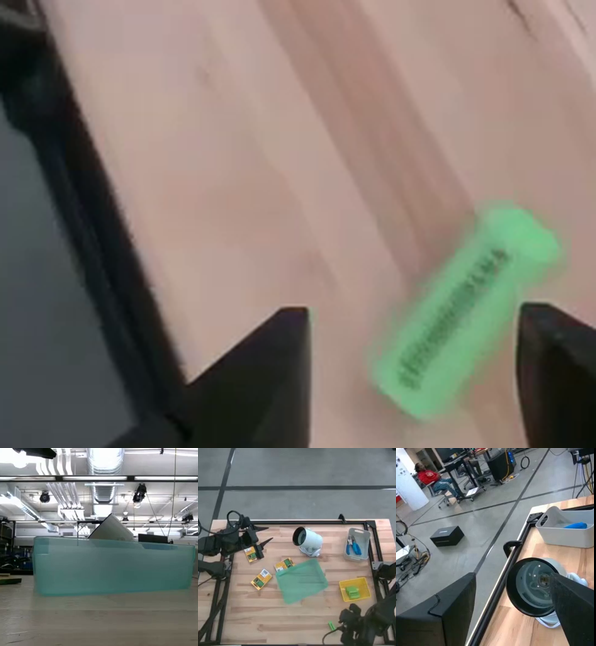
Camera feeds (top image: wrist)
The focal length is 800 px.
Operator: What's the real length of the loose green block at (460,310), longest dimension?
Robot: 0.060 m.
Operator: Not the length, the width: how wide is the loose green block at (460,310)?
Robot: 0.023 m.
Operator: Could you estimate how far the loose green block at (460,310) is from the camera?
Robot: 0.202 m.
